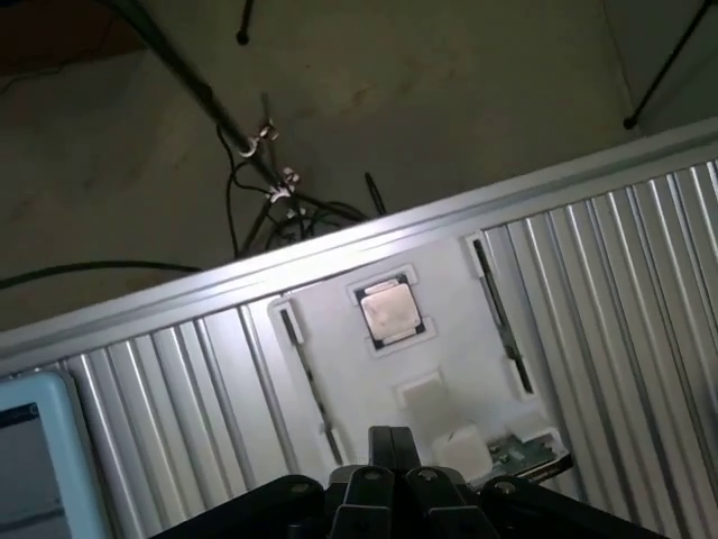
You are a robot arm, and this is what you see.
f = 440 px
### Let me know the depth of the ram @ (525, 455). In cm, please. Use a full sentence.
Relative to the camera, the ram @ (525, 455) sits at a depth of 32.7 centimeters.

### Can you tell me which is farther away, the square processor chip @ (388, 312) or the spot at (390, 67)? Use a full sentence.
Of the two, the square processor chip @ (388, 312) and the spot at (390, 67), the farther is the spot at (390, 67).

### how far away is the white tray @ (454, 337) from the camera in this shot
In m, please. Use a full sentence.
Along the camera's viewing axis, the white tray @ (454, 337) is 0.382 meters out.

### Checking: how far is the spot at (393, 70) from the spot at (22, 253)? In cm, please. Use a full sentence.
The direct distance between the spot at (393, 70) and the spot at (22, 253) works out to 116.2 centimeters.

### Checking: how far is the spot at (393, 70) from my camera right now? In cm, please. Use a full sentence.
The depth of the spot at (393, 70) is 127.0 centimeters.

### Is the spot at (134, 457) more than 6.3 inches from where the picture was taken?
Yes.

